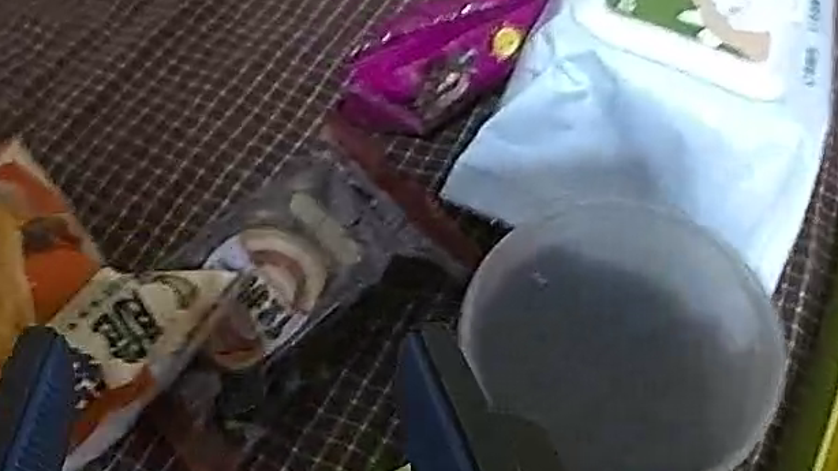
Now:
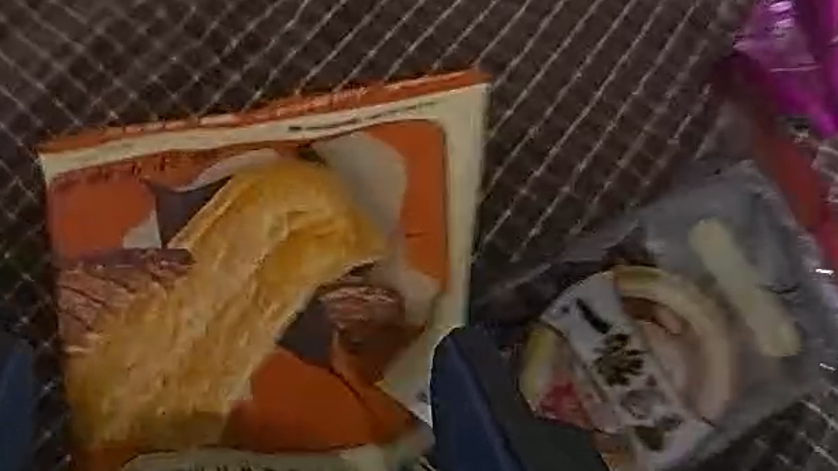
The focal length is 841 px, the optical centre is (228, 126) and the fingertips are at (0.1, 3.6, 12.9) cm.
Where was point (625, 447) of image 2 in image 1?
[258, 343]
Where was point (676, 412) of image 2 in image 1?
[288, 314]
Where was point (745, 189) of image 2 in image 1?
[325, 166]
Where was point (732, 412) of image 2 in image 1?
[321, 305]
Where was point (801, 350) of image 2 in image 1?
[365, 256]
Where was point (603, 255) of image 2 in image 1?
[231, 228]
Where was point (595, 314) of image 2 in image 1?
[232, 266]
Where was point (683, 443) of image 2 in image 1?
[290, 330]
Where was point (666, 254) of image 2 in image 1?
[272, 218]
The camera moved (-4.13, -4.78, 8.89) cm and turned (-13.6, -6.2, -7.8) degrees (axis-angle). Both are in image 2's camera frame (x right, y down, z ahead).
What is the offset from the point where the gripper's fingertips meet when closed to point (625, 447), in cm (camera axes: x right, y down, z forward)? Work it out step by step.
In image 1: (258, 343)
Lens distortion: too large to triangulate
Depth by eye ≈ 12.3 cm
Right of the camera ≈ 6.7 cm
Down from the camera ≈ 5.4 cm
From the fingertips = (right, down, depth) − fingertips = (6.7, 5.4, 12.3) − (0.1, 3.6, 12.9) = (6.6, 1.8, -0.6) cm
If I closed now, would that point be between the fingertips? no
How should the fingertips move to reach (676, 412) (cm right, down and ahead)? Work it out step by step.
In image 1: (288, 314)
Lens distortion: too large to triangulate
Depth by eye ≈ 12.1 cm
Right of the camera ≈ 7.5 cm
Down from the camera ≈ 4.8 cm
From the fingertips = (right, down, depth) − fingertips = (7.5, 4.8, 12.1) − (0.1, 3.6, 12.9) = (7.4, 1.2, -0.8) cm
If I closed now, would that point be between the fingertips? no
